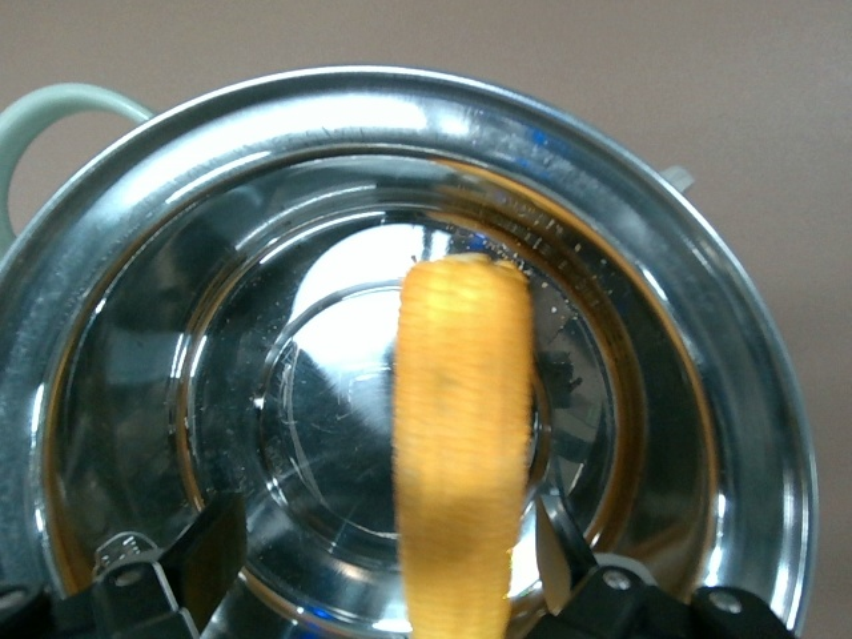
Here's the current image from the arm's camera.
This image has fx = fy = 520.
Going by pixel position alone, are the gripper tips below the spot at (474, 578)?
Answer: no
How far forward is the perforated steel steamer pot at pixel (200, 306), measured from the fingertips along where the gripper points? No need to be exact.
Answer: 4 cm
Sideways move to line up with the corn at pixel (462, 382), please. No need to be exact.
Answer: 2 cm to the right
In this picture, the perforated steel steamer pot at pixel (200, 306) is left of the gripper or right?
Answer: left
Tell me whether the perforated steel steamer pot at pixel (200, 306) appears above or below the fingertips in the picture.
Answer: above
